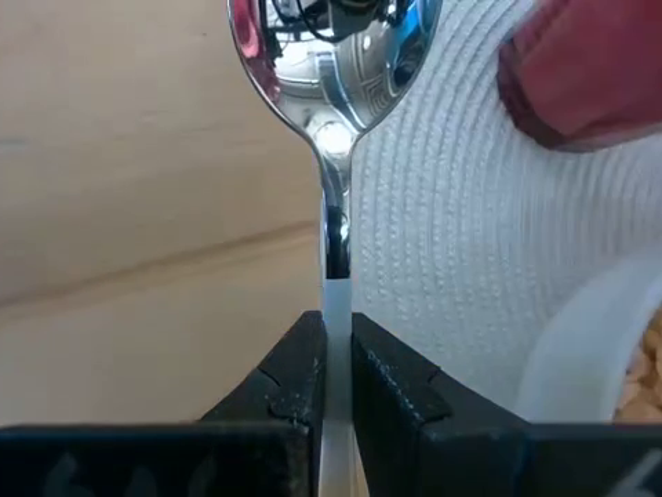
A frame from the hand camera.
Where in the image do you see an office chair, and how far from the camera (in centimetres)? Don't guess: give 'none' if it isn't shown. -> none
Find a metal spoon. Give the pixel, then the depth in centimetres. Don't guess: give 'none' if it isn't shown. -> [330, 62], 9.0 cm
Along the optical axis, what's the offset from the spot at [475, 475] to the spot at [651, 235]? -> 15.4 cm.
